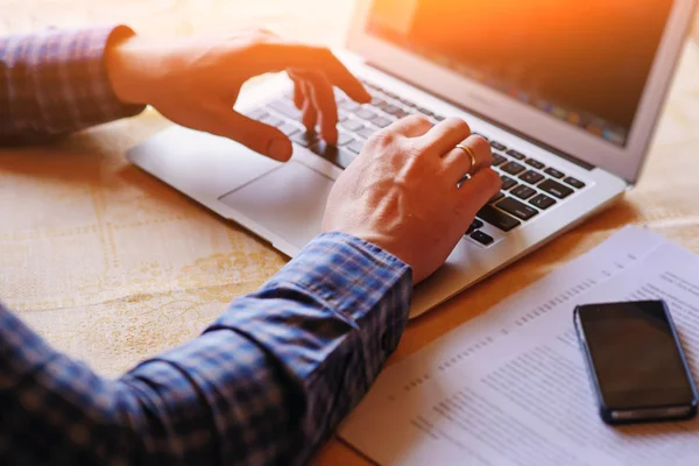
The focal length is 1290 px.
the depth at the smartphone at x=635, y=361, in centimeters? 82.3 centimeters
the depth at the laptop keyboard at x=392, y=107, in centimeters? 107.8 centimeters
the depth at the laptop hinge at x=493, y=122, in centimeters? 106.0 centimeters
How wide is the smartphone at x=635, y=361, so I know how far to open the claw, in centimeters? 6.3 centimeters
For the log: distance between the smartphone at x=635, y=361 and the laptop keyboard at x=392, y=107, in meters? 0.348 meters
